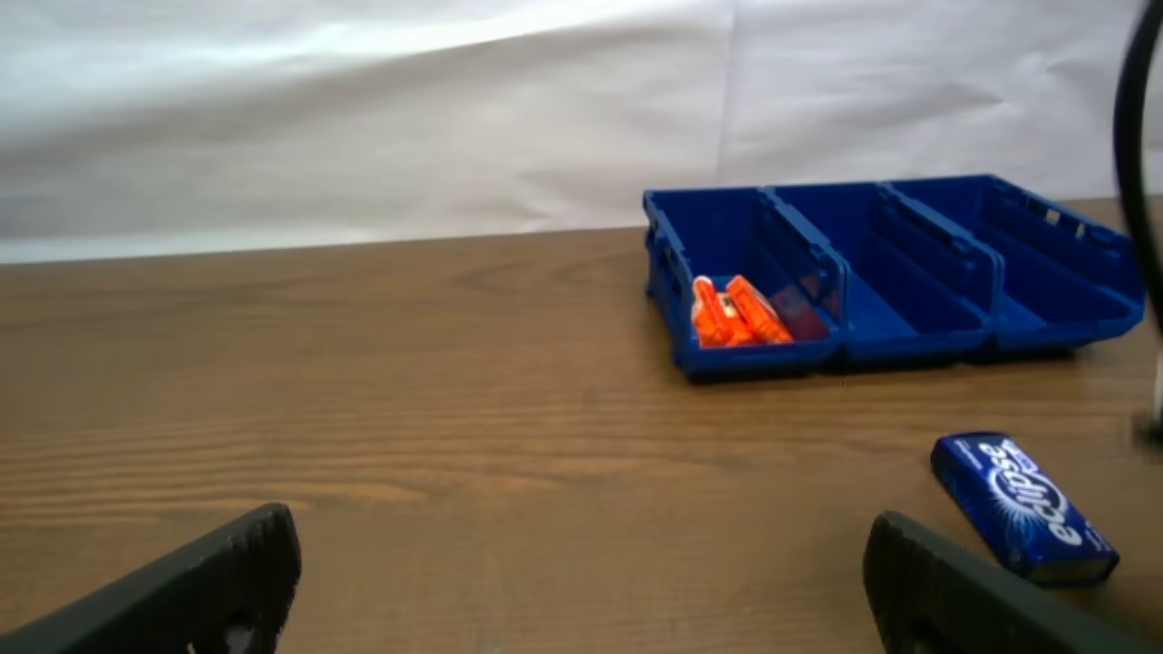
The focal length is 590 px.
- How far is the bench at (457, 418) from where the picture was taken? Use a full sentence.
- The distance between the camera and the bench at (457, 418) comes out to 37.2 cm.
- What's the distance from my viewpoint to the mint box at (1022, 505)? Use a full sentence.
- Along the camera's viewing axis, the mint box at (1022, 505) is 27.1 cm out.
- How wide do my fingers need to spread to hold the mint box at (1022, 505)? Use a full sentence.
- From the image, the width of the mint box at (1022, 505) is estimated at 4.4 cm.
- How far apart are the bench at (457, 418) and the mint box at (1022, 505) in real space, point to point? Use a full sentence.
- As the crow flies, the bench at (457, 418) to the mint box at (1022, 505) is 30.0 cm.
